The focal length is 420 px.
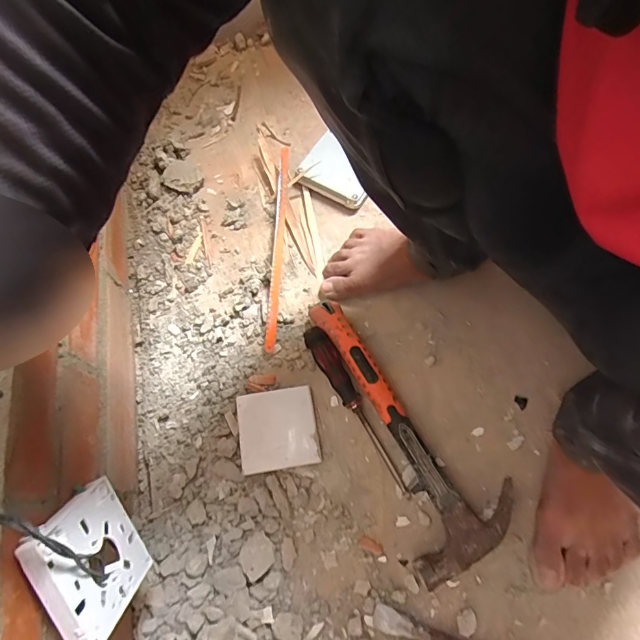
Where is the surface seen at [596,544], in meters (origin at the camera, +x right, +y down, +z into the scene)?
(0.267, 0.217, 0.409)

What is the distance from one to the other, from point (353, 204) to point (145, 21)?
1.410 ft

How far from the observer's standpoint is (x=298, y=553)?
42.5 centimetres

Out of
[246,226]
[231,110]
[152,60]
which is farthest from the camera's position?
[231,110]

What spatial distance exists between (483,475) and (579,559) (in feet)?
0.36

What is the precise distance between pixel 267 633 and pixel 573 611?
29.2 cm

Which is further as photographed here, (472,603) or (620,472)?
(472,603)

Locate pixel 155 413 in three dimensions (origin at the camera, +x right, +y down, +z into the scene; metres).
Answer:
(-0.188, 0.107, 0.482)

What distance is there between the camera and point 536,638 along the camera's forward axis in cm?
39.6

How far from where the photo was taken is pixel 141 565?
1.127 ft

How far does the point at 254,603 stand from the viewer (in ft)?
1.32

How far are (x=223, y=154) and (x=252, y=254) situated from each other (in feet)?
0.60

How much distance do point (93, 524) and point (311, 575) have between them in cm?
21.6

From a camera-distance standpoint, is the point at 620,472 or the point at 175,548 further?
the point at 175,548

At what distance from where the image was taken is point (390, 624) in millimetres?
396

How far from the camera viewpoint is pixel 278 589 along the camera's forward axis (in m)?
0.41

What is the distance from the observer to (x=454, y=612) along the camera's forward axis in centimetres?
40.6

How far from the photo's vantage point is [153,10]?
0.568 feet

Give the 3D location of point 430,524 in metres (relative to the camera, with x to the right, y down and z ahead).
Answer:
(0.113, 0.210, 0.434)

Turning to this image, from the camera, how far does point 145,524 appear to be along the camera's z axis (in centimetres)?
44.0

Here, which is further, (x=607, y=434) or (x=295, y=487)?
(x=295, y=487)

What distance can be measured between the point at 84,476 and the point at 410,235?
1.253 ft

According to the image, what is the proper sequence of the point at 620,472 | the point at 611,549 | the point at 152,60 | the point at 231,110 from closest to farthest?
the point at 152,60 → the point at 620,472 → the point at 611,549 → the point at 231,110
